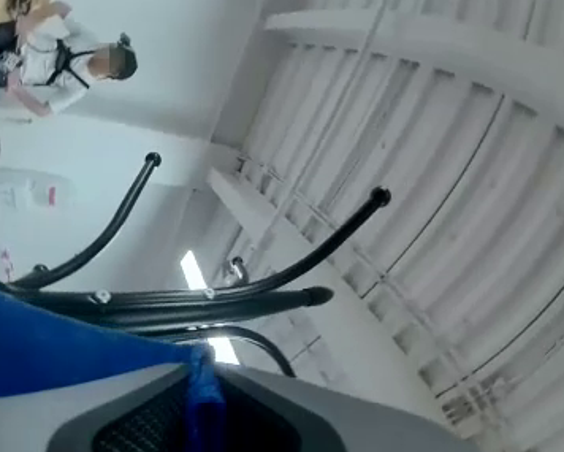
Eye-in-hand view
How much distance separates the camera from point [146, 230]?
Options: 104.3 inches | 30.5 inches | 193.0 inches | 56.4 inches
104.3 inches
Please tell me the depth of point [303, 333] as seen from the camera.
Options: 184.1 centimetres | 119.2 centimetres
184.1 centimetres
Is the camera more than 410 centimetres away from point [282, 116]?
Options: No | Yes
No
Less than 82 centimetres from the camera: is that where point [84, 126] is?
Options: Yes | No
No
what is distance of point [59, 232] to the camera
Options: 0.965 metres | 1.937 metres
1.937 metres
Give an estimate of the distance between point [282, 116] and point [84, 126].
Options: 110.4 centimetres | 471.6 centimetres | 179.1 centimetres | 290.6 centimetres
179.1 centimetres
